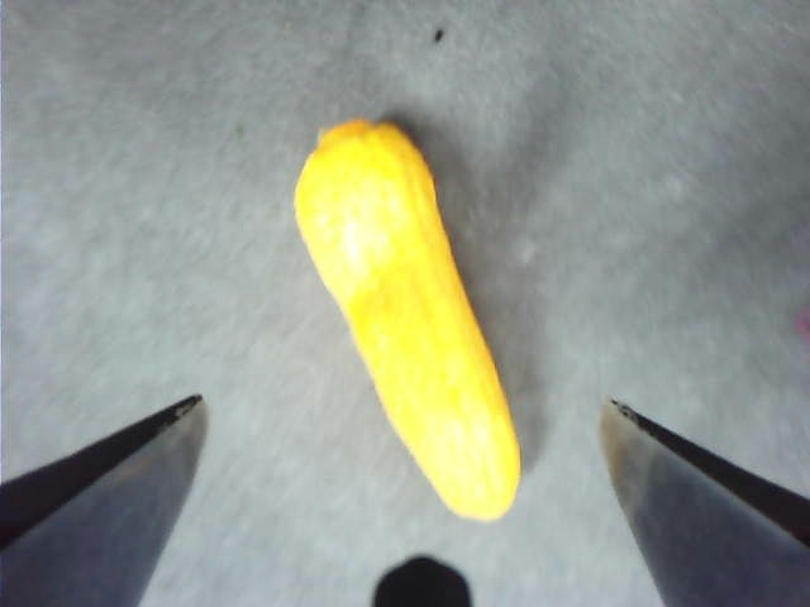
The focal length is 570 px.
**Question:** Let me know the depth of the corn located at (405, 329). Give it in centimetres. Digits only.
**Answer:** 17.3

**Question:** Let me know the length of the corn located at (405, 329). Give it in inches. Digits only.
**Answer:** 5.2

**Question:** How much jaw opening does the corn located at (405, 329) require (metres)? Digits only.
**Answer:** 0.039

